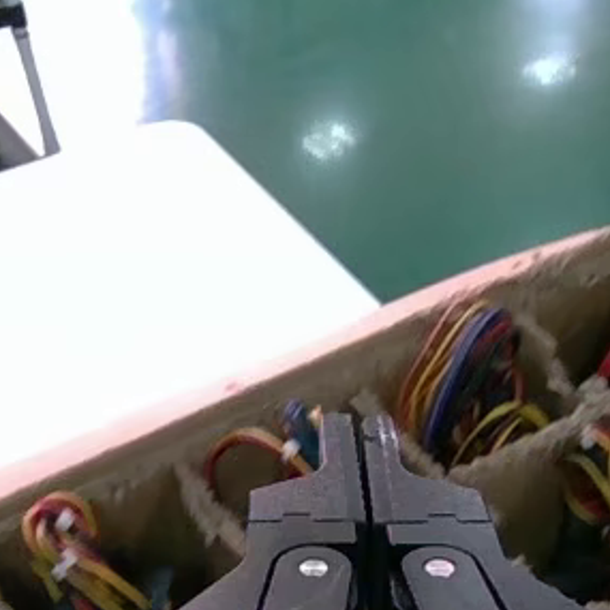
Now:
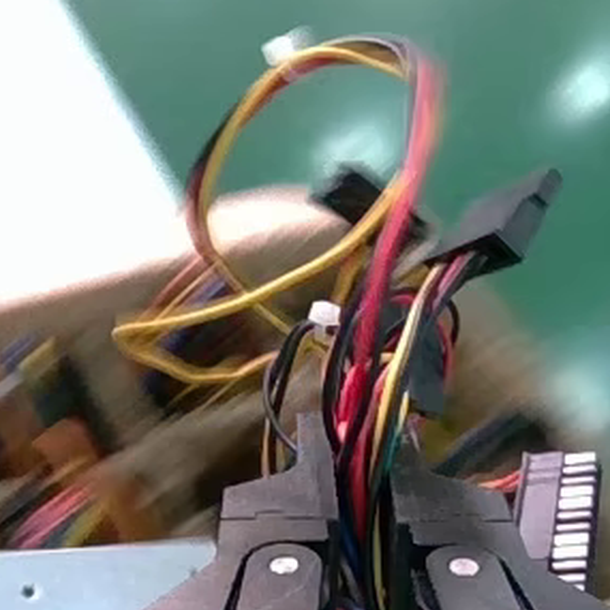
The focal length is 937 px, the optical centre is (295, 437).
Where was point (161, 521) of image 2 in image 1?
hidden
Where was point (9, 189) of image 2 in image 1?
[237, 337]
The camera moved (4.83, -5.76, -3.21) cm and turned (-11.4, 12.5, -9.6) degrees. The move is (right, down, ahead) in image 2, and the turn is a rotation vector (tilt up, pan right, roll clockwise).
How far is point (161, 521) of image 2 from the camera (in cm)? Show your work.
Match in image 1: hidden, so can't triangulate
Depth ≈ 43.0 cm
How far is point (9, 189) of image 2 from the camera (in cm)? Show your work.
Match in image 1: (237, 337)
Lens distortion: small
Corrected for the turn = (237, 337) rotated by (11.4, -12.5, 9.6) degrees = (54, 107)
Disparity in y = 107 − 189 = -82 px
Pixels from centre = 107 − 437 = -330 px
Depth = (focal length × move down − pixels from centre × move ahead) / disparity = (937 × (-5.76) − (-330) × (-3.21)) / (-82) = (-5397.12 − 1059.3) / (-82) = -6456.42 / (-82) = 78.7 cm
